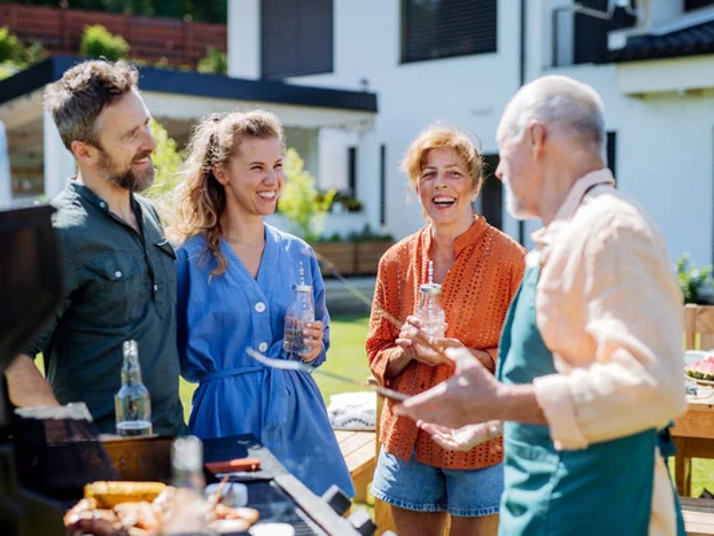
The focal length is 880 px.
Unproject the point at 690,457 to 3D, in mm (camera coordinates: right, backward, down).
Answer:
(1900, -5051, 1080)

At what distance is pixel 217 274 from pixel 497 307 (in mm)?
1060

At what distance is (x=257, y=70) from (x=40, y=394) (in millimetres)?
19594

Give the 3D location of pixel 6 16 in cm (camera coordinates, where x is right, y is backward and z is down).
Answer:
(-1254, -3127, -897)

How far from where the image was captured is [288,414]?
324cm

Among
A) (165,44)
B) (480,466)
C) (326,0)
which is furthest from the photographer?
(165,44)

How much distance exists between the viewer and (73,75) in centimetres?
288

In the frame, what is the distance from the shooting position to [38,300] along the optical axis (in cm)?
150

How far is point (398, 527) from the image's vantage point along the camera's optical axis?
3.35 metres

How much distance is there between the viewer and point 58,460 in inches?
86.6

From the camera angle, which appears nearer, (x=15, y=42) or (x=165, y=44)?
(x=15, y=42)

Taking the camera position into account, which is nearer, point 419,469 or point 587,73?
point 419,469

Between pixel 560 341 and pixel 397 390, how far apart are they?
4.69ft

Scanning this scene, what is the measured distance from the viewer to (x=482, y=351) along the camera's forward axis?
3.30 m

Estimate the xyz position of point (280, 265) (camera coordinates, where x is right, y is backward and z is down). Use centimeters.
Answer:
(-30, -342, -1)

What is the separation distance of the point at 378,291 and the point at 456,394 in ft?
5.44

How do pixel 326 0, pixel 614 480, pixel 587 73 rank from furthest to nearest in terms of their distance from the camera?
1. pixel 326 0
2. pixel 587 73
3. pixel 614 480

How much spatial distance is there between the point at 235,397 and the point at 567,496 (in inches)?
56.9

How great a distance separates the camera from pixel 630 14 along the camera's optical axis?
15752mm

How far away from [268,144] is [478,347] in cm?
112

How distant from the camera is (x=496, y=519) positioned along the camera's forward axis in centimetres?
323

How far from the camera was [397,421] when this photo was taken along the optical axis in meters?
3.35

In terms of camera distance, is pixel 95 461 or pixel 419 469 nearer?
pixel 95 461
